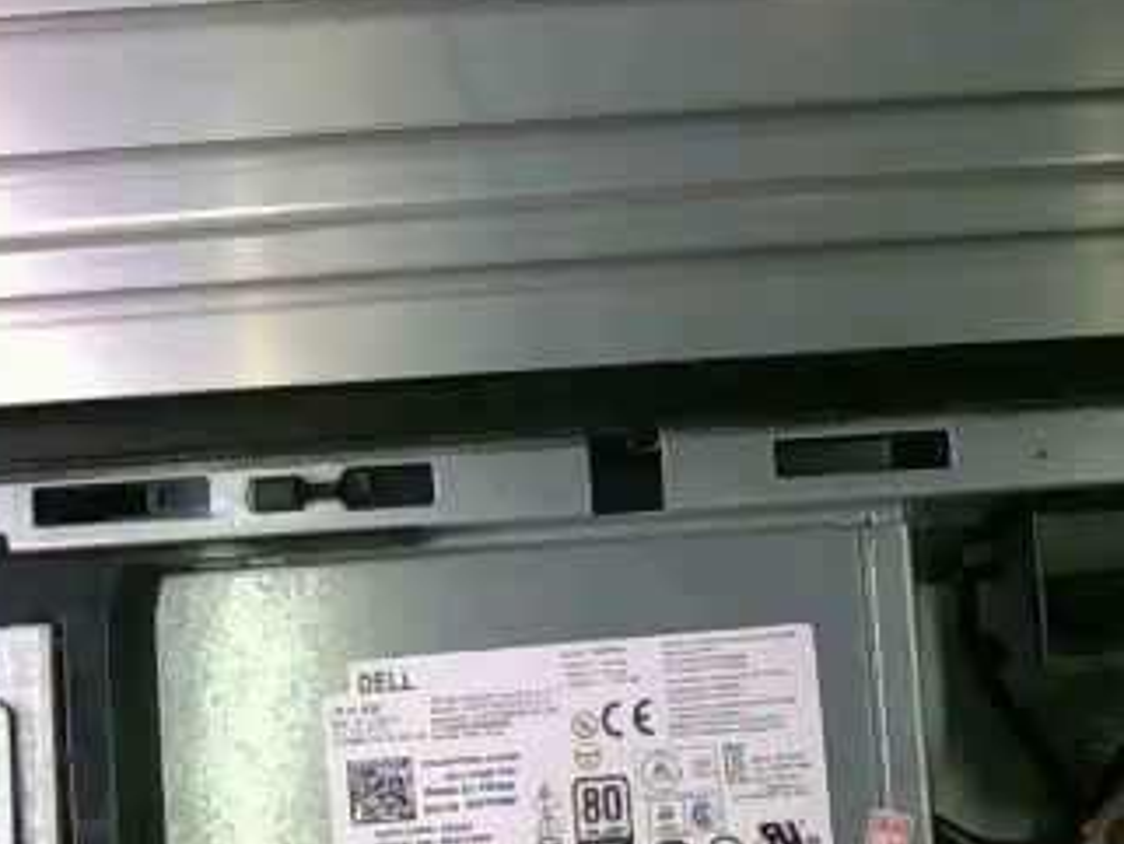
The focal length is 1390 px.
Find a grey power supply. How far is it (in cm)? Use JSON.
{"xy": [523, 786], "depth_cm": 21.6}
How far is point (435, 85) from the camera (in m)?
0.382
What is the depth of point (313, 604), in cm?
21.6
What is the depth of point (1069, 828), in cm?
36.2
